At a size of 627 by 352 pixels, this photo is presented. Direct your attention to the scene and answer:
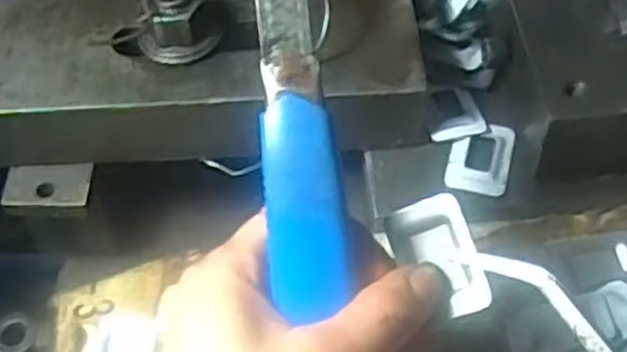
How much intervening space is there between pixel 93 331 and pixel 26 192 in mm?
73

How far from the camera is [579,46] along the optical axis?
14.27 inches

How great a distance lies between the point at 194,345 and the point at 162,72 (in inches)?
6.00

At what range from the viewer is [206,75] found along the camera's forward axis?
0.36 metres

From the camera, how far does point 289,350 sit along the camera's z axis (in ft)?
0.79

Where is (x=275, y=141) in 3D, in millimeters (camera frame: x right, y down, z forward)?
(-12, -11, 263)

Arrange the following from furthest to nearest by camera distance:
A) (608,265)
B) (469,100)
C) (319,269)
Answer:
(469,100) → (608,265) → (319,269)

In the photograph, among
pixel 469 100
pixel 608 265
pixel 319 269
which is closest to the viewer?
pixel 319 269

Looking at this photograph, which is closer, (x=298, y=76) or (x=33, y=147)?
(x=298, y=76)

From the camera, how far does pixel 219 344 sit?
24.6 centimetres

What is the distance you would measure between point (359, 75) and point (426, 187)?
2.30 inches

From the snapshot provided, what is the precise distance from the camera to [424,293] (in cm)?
26.6

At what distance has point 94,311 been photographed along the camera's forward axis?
0.36 meters

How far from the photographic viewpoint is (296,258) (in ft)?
0.86

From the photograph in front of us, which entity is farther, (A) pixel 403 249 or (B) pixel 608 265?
(B) pixel 608 265

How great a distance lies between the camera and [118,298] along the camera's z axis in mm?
365

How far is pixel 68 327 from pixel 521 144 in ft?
0.72

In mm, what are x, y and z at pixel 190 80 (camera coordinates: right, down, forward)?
(-55, -43, 359)

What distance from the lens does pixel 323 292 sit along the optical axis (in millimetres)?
260

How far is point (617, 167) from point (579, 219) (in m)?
0.03

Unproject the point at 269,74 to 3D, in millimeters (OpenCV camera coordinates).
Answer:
(-15, -34, 268)

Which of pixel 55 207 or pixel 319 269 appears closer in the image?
pixel 319 269

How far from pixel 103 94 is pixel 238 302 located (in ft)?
0.46
